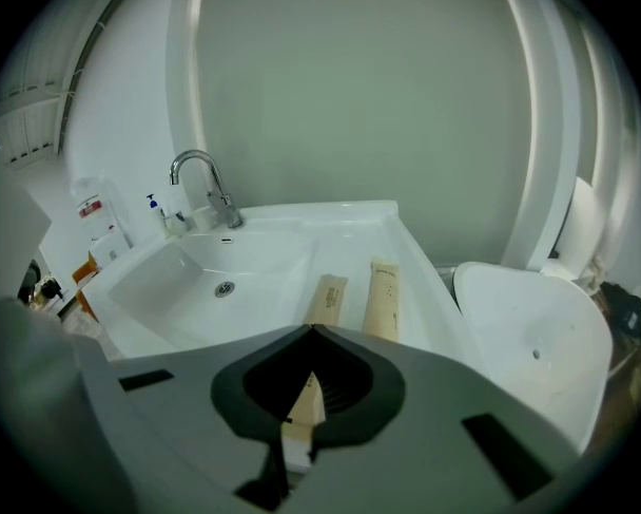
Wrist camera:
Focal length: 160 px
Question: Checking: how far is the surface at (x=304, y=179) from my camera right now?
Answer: 591 mm.

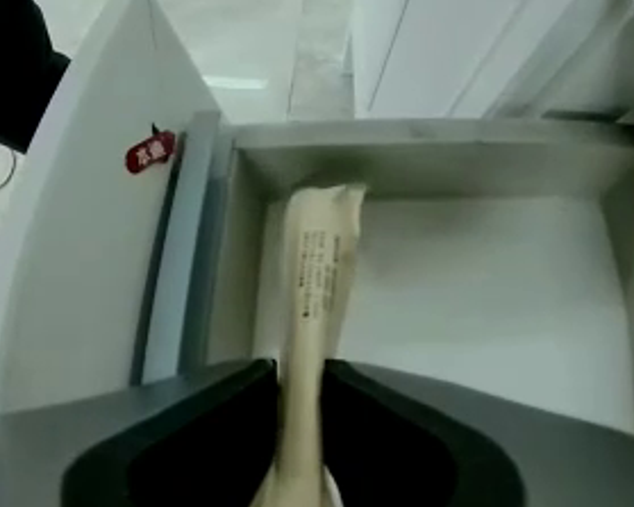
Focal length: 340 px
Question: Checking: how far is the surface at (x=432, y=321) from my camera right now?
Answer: 162 mm.

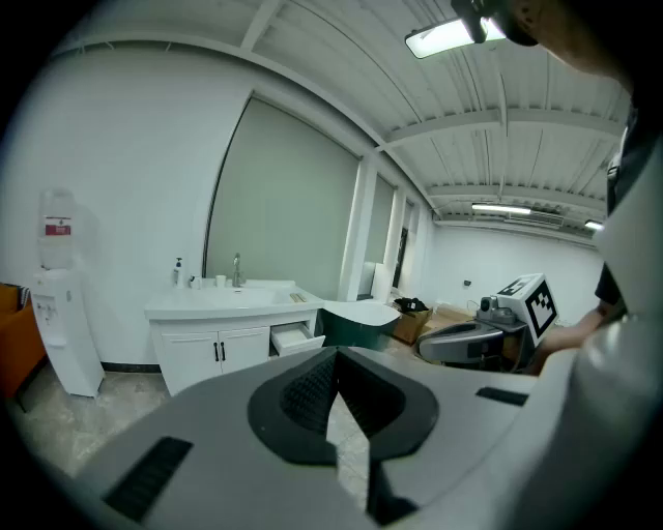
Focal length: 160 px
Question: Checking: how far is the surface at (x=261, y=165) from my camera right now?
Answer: 1222 mm.

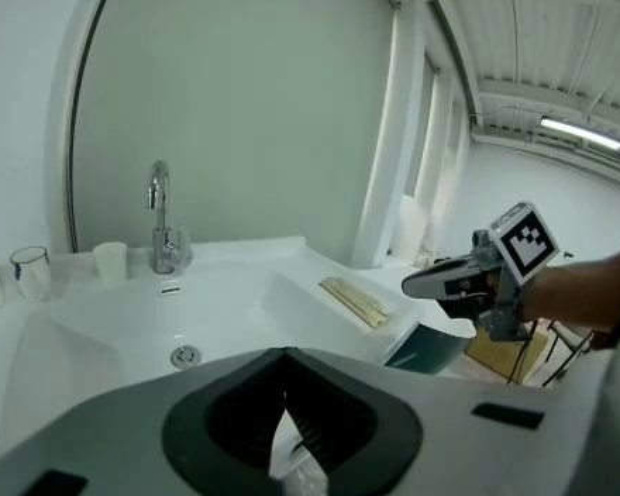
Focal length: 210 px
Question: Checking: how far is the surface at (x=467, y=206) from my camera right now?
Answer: 3571 mm.

